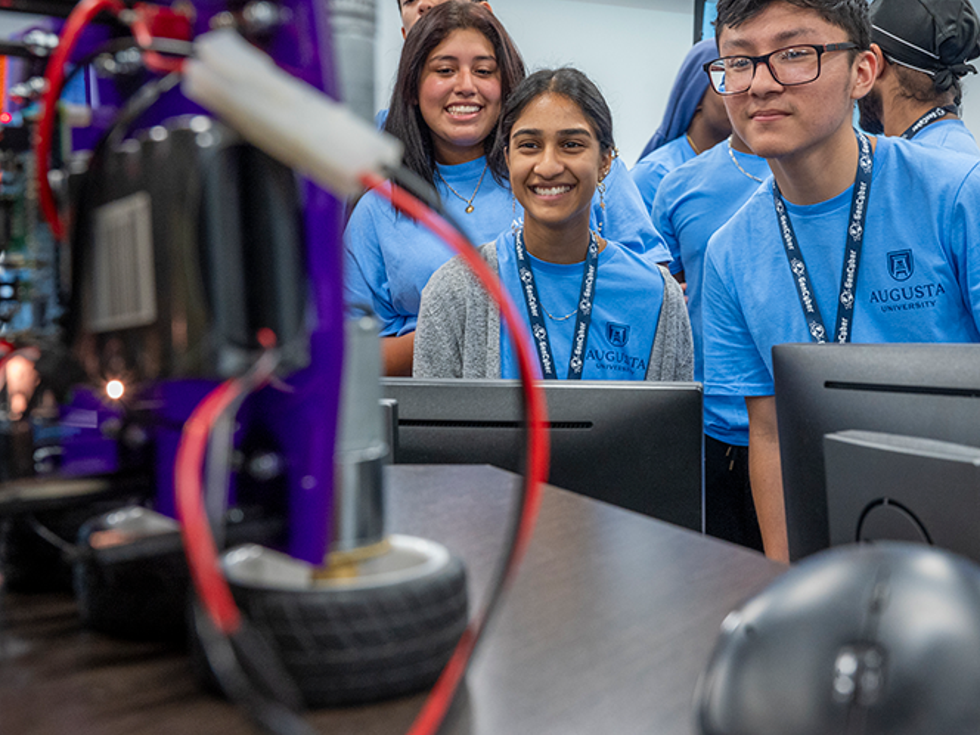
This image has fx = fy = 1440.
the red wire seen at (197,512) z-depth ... 51 cm
